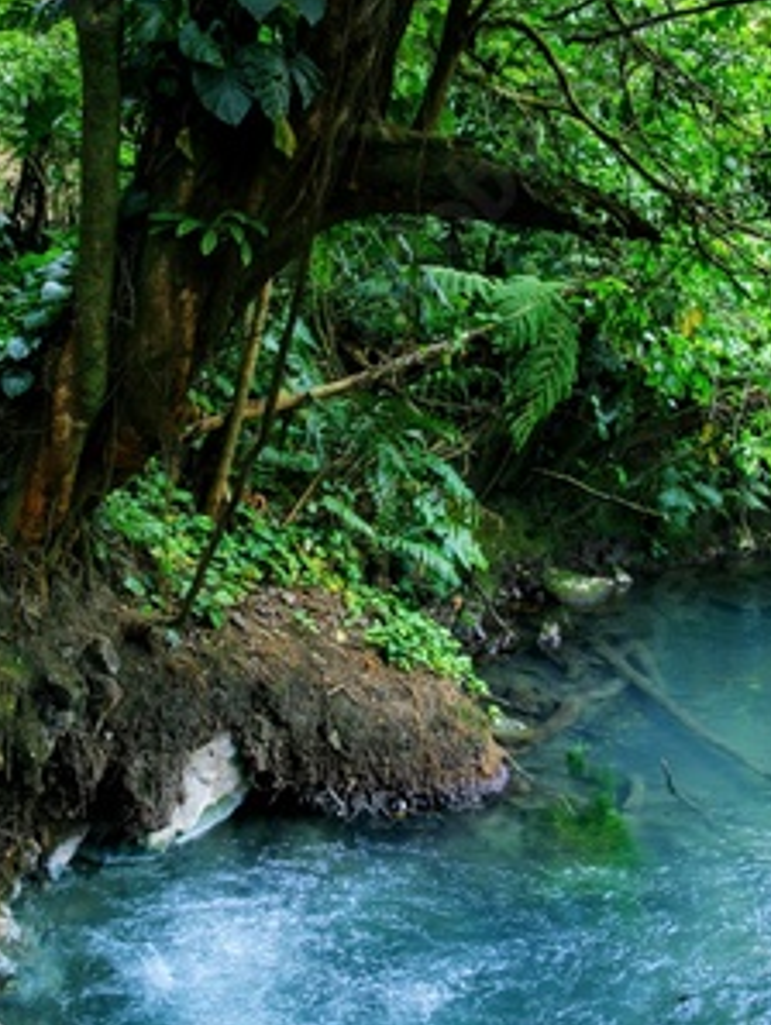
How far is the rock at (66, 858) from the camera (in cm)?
487.9
